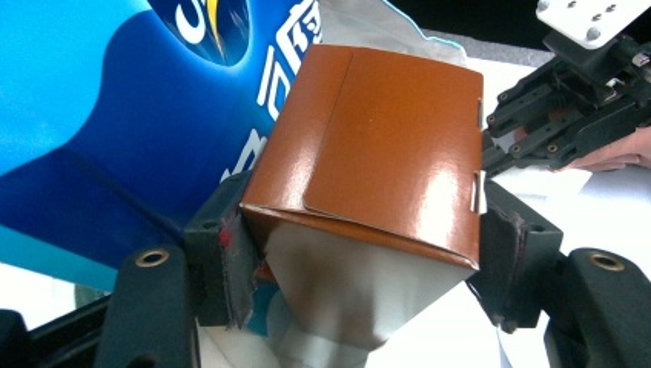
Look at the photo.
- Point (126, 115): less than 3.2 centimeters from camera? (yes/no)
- no
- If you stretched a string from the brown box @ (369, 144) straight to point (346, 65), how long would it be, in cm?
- 2.6 centimeters
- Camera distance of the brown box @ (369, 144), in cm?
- 7.5 centimeters
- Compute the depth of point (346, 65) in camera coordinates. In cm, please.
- 8.8 centimeters
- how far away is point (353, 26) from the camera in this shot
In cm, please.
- 23.7 centimeters
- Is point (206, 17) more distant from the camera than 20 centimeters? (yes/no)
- no
